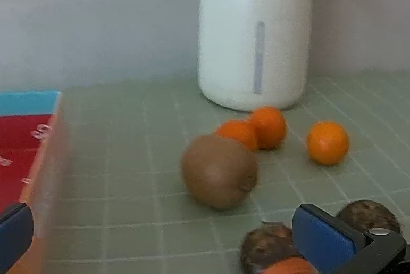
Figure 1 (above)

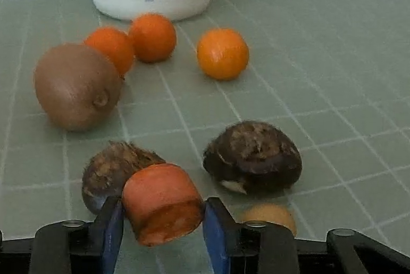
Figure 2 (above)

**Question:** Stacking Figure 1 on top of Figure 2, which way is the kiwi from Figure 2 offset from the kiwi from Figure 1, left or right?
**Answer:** left

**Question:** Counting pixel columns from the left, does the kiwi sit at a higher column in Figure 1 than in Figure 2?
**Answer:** yes

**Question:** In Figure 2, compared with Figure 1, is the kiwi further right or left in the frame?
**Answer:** left

